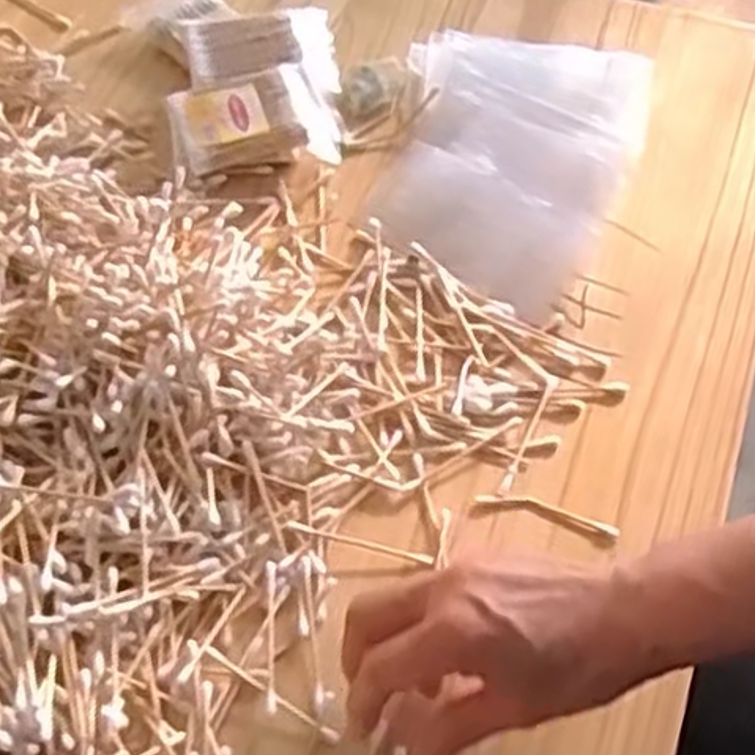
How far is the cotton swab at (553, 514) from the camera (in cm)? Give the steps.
Endpoints: (474, 498), (619, 534)
True size ≈ 7.4 cm
Apparent size = sqrt((619 - 474)^2 + (534 - 498)^2) = 149 px
Focal length ≈ 1100 px
Depth = focal length * true size / apparent size = 1100 * 7.4 / 149 = 54.6 cm
